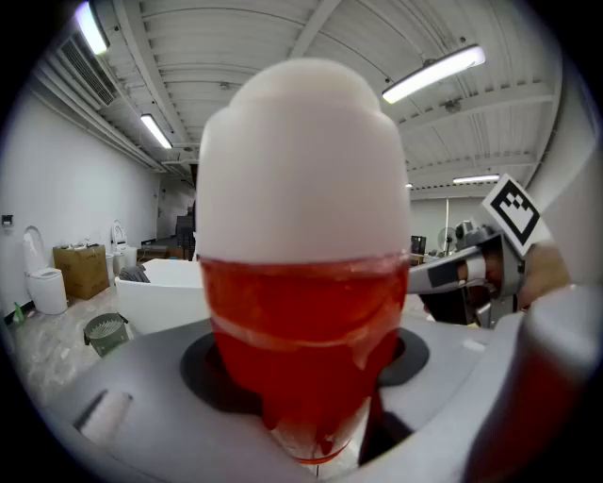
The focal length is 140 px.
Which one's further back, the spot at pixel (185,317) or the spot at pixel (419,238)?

the spot at pixel (419,238)

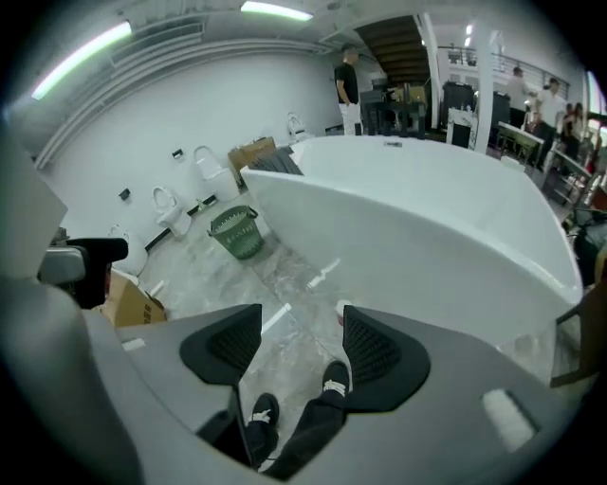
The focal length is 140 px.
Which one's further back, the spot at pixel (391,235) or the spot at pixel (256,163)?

the spot at pixel (256,163)

